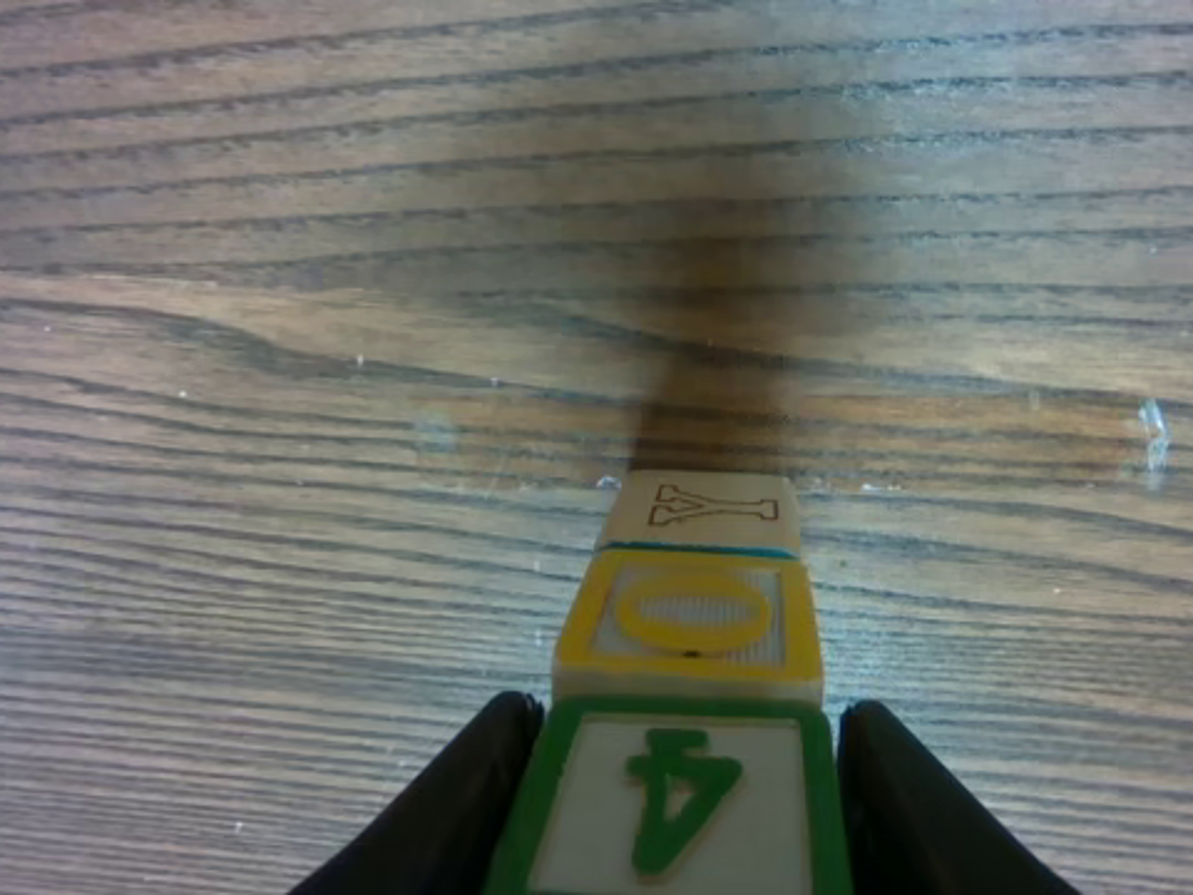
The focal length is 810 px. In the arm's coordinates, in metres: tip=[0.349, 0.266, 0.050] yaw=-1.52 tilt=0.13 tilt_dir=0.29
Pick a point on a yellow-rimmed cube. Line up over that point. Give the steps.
Yellow-rimmed cube: at (689, 622)
Spot straight below the gripper: (724, 542)
Error right in the image ≈ -0.003 m
Error up in the image ≈ 0.014 m, ignoring height (the point only appears below the landing spot because of the viewpoint)
Image right, in the arm's axes = (cos(yaw), sin(yaw)) = (cos(-1.52), sin(-1.52)) = (0.051, -0.999)
Image up, in the arm's axes = (-sin(yaw), cos(yaw)) = (0.999, 0.051)
Move = error right · image right + error up · image up = -0.003 · (0.051, -0.999) + 0.014 · (0.999, 0.051) = (0.014, 0.004) m
New position = tip + move = (0.349, 0.266) + (0.014, 0.004) = (0.363, 0.270) m
Length of the move = √(0.014² + 0.004²) = 0.015 m
Lined up before the move (within 0.02 m)? 0.015 < 0.02, so yes
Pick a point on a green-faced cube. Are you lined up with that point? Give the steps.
Green-faced cube: at (679, 786)
Spot straight below the gripper: (724, 542)
Error right in the image ≈ -0.002 m
Error up in the image ≈ 0.012 m, ignoring height (the point only appears below the landing spot because of the viewpoint)
Image right, in the arm's axes = (cos(yaw), sin(yaw)) = (cos(-1.52), sin(-1.52)) = (0.051, -0.999)
Image up, in the arm's axes = (-sin(yaw), cos(yaw)) = (0.999, 0.051)
Move = error right · image right + error up · image up = -0.002 · (0.051, -0.999) + 0.012 · (0.999, 0.051) = (0.012, 0.003) m
New position = tip + move = (0.349, 0.266) + (0.012, 0.003) = (0.361, 0.269) m
Length of the move = √(0.012² + 0.003²) = 0.012 m
Lined up (within 0.02 m)? 0.012 < 0.02, so yes
